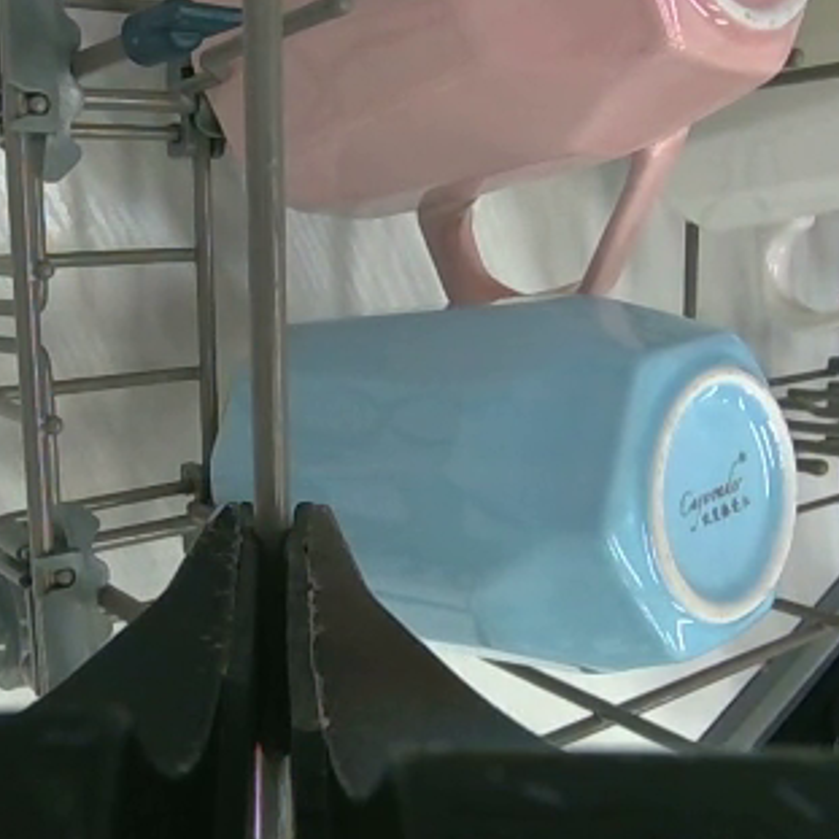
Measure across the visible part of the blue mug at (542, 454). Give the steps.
Real size ~ 7.0 cm
Edges: (542, 300), (542, 662)
Size in pixels = 662 - 300 = 362 px
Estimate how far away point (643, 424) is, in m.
0.181
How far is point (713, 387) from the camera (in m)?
0.189
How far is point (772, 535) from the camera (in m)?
0.199
